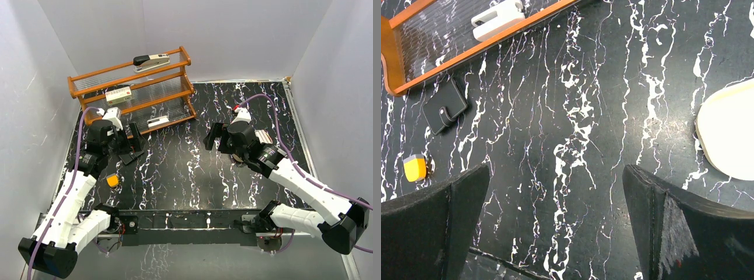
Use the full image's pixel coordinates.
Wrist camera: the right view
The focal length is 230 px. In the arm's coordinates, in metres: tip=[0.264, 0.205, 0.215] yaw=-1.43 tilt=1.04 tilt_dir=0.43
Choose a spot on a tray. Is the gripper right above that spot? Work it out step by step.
Tray: pixel (725, 134)
Spot straight below the gripper: (620, 166)
Offset right in the picture ≈ 0.130 m
Offset up in the picture ≈ 0.038 m
Picture right, in the arm's axes = (cos(yaw), sin(yaw)) = (cos(-1.43), sin(-1.43)) = (0.140, -0.990)
Picture up, in the arm's axes = (-sin(yaw), cos(yaw)) = (0.990, 0.140)
Move = offset right * picture right + offset up * picture up = 0.130 * (0.140, -0.990) + 0.038 * (0.990, 0.140) = (0.056, -0.123) m
New position = tip + move = (0.264, 0.205) + (0.056, -0.123) = (0.320, 0.082) m
Distance to move = sqrt(0.056^2 + (-0.123)^2) = 0.135 m
Lined up (within 0.02 m)? 0.135 >= 0.02, so no
